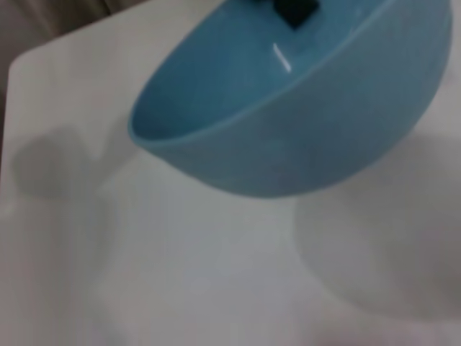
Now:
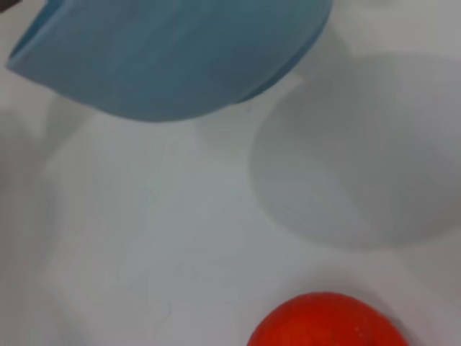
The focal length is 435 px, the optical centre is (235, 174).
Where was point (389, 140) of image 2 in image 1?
[437, 222]
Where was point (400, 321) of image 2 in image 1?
out of view
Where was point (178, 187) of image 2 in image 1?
[230, 229]
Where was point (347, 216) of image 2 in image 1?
[391, 288]
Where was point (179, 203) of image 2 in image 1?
[230, 244]
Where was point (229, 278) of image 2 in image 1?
[272, 327]
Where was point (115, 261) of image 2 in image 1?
[164, 289]
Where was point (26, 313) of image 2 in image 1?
[75, 324]
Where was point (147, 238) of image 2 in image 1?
[196, 273]
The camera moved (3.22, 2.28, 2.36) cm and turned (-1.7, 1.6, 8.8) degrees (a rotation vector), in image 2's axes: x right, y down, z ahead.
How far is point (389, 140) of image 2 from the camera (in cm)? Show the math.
Match in image 1: (437, 222)
Lens distortion: small
With the camera's turn undone = (437, 222) rotated by (1.7, -1.6, -8.8) degrees = (426, 178)
Shift in y = 178 - 140 = 38 px
Pixels from centre = 178 - 174 = 4 px
Depth = (focal length · move down - pixels from centre · move ahead) / shift = (435 · 2.28 - 4 · 2.36) / 38 = (991.8 - 9.44) / 38 = 982.36 / 38 = 25.9 cm
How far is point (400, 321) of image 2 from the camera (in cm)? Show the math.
Match in image 1: out of view, so can't triangulate
Estimated depth ≈ 21.0 cm
